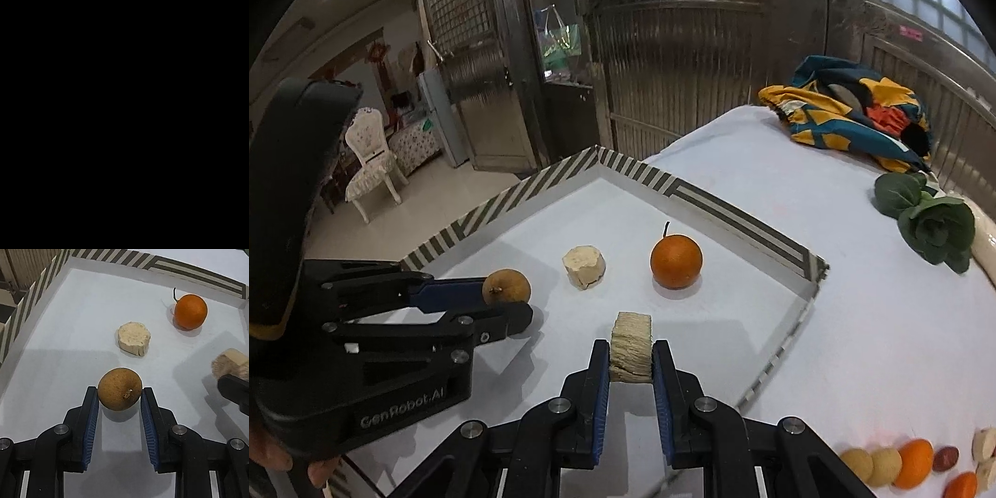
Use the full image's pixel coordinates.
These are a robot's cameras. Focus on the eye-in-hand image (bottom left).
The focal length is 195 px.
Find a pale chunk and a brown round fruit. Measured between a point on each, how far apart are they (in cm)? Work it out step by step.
Pale chunk: pixel (133, 338), depth ≈ 15.2 cm
Brown round fruit: pixel (120, 388), depth ≈ 10.8 cm
Difference in the image plane ≈ 3.2 cm
Depth difference = 15.2 - 10.8 = 4.4 cm
Straight-line distance = √(difference in the image plane² + depth difference²) = √(3.2² + 4.4²) = 5.4 cm
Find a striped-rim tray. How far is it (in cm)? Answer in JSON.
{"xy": [196, 272], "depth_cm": 18.7}
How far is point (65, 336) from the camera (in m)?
0.166
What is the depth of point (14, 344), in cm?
14.4
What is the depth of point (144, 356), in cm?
16.2
